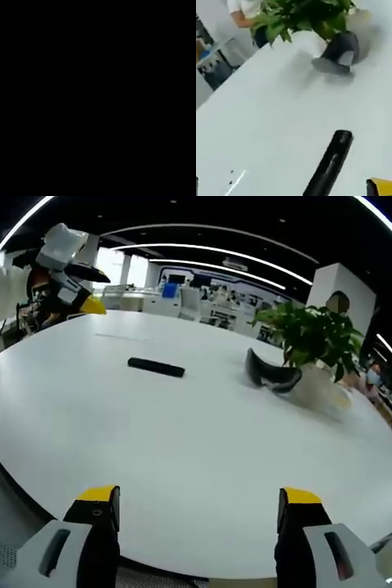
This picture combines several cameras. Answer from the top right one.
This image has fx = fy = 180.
Prompt: How much farther from the viewer is point column 208, row 2 than point column 344, row 55 (cm)? Leave out the unit.
Response: 187.2

Prompt: How much farther from the viewer is the potted green plant at column 311, row 1 than point column 307, row 156 (cm)? Leave out the unit.
Response: 9.5

Prompt: How much farther from the viewer is point column 304, row 4 than the black remote control at column 328, row 165 (cm)? Leave out the unit.
Response: 15.5

